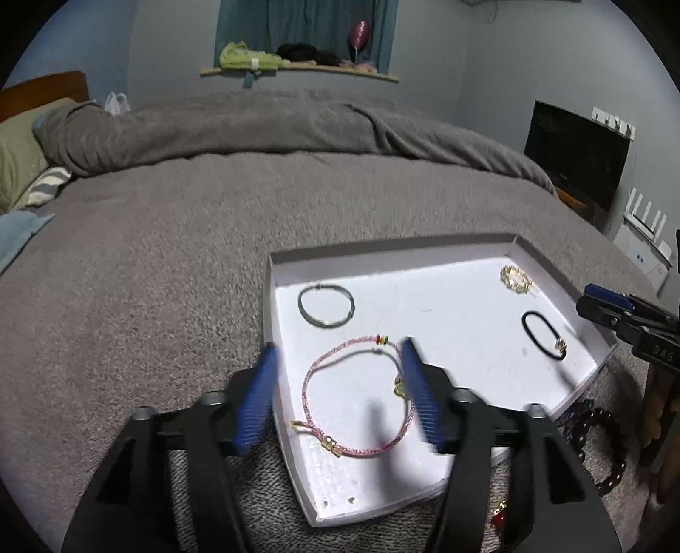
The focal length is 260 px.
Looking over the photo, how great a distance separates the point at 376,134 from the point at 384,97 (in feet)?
5.810

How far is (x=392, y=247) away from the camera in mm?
235

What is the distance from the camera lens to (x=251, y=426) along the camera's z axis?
0.237ft

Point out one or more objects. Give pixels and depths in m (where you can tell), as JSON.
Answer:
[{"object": "pink cord bracelet", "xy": [323, 374]}, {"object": "small charm", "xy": [544, 334], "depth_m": 0.193}, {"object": "grey hair tie", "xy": [325, 304]}, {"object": "white tray", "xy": [468, 251], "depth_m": 0.262}, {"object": "black screen", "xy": [578, 158]}, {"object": "gold ring-shaped clip", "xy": [517, 279]}]

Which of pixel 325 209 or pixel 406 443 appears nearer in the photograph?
pixel 406 443

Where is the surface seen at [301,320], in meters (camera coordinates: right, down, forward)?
(-0.030, 0.029, 0.197)

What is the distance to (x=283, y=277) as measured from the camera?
0.722 ft

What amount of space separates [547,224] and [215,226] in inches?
23.85

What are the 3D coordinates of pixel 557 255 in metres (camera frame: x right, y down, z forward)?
(0.357, -0.043, 0.320)

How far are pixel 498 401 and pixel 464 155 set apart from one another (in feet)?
2.337

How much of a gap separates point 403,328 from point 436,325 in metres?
0.029

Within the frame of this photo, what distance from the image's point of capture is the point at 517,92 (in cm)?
117.7

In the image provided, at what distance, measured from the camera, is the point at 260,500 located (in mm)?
97

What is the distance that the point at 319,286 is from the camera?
22.6 centimetres

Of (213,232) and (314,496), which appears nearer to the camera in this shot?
(314,496)

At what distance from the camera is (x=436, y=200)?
0.404 metres

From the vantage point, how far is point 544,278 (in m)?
0.238

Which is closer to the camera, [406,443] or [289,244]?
[406,443]
